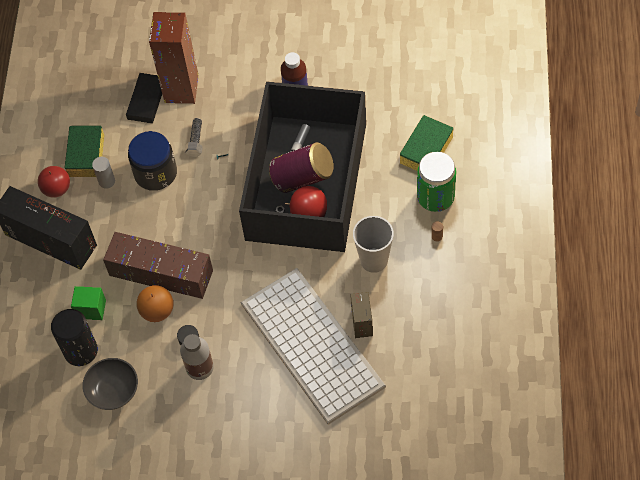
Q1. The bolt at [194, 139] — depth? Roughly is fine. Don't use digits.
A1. Two hundred ninety-four centimetres.

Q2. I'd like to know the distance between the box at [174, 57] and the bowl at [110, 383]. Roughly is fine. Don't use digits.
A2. Sixty-six centimetres.

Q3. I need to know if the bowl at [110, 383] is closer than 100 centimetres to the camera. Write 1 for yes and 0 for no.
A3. 0

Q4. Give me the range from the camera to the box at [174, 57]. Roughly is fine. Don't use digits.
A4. Two hundred eighty-seven centimetres.

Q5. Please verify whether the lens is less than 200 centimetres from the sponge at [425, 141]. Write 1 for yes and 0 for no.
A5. 0

